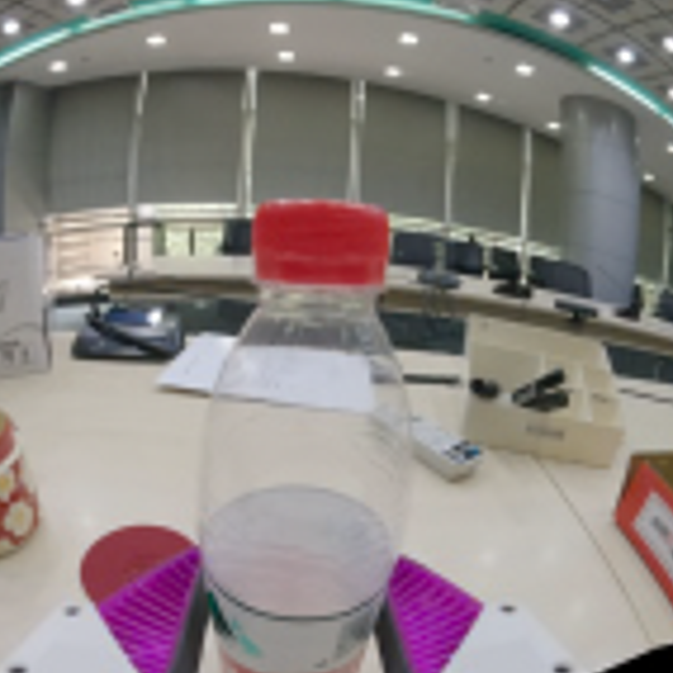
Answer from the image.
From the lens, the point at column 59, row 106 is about 3.8 m away.
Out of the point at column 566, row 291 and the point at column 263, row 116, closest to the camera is the point at column 566, row 291.
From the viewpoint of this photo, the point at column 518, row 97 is 4.1 m away.
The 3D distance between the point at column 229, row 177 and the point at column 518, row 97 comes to 3.8 m.
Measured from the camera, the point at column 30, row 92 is 3.2 m away.
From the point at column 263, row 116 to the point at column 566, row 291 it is 3.9 m.
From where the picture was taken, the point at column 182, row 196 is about 4.6 m away.
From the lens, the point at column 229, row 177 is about 4.7 m away.
